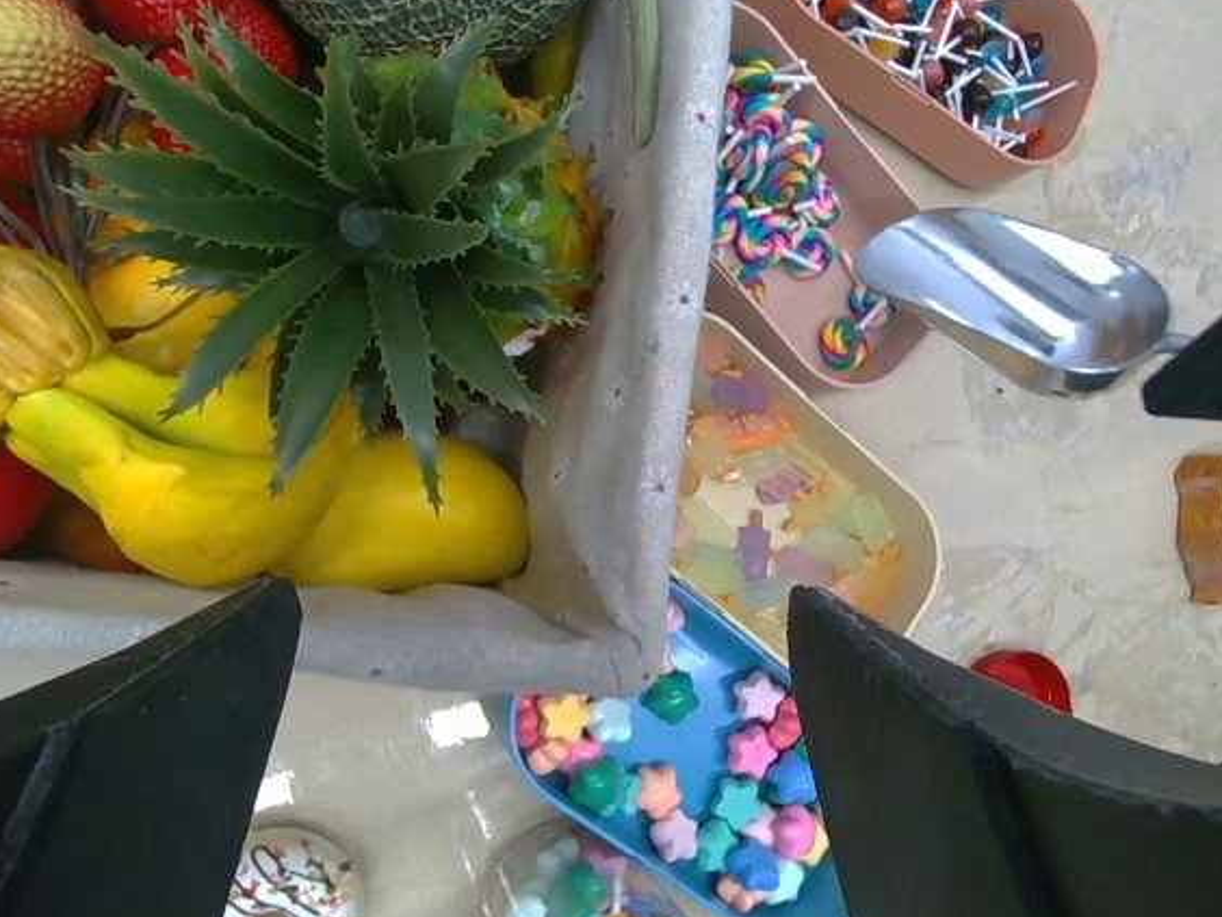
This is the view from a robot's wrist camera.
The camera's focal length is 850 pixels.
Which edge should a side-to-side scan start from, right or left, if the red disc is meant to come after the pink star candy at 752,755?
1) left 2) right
1
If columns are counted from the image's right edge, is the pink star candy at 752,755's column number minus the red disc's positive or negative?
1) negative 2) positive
2
